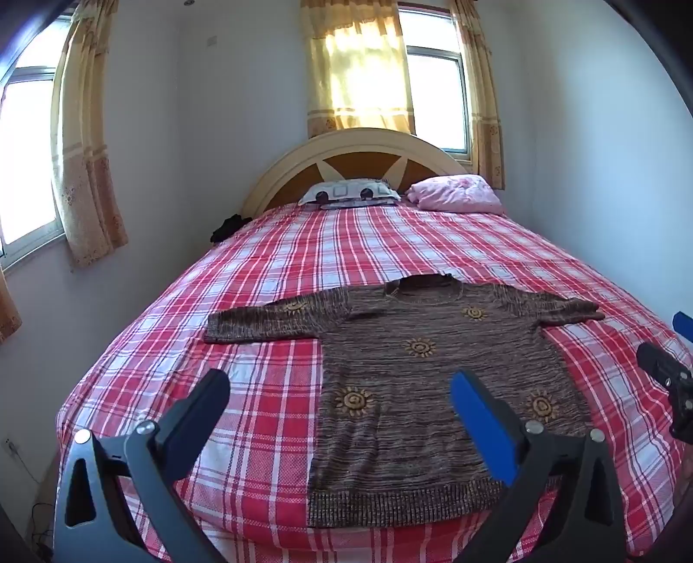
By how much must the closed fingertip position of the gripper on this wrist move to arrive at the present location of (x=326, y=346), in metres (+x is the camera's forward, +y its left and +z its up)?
(0.328, 0.020, -0.055)

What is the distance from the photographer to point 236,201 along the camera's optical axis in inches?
77.26

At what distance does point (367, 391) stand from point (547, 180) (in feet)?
8.080

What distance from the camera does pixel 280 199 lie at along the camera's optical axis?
1.913 meters

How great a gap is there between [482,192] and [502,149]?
67.5 centimetres

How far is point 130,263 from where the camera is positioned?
1.243 metres

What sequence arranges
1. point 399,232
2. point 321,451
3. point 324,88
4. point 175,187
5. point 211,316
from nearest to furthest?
point 321,451, point 211,316, point 399,232, point 324,88, point 175,187

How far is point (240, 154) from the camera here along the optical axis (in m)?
1.794

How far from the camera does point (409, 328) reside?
48.7cm

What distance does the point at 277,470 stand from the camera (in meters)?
0.261

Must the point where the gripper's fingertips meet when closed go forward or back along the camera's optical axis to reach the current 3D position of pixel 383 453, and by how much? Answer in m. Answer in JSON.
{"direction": "forward", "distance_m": 0.139}

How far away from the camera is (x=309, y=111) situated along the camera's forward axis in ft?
5.283

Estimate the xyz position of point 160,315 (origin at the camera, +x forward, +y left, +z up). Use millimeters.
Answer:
(603, 484, -57)

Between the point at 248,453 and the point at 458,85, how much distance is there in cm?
252.1

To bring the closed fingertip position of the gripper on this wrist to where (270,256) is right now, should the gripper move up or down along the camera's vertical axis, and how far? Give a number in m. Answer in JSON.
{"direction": "up", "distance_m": 0.172}

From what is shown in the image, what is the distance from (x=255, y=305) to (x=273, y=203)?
1531 mm

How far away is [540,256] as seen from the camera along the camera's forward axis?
775 mm

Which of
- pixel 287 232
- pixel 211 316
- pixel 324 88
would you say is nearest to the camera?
pixel 211 316

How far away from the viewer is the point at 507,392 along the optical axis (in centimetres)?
30.8

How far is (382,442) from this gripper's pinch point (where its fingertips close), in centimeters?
21.6

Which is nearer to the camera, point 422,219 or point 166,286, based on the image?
point 422,219

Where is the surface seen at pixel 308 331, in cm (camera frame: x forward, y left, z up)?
(49.4, 5.6, -7.0)

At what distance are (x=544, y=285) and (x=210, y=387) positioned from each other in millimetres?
811

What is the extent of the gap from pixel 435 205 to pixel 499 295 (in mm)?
1041

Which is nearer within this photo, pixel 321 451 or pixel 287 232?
pixel 321 451

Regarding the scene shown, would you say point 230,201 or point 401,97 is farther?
point 230,201

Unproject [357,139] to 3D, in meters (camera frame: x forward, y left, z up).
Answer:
(1.682, -0.136, 1.124)
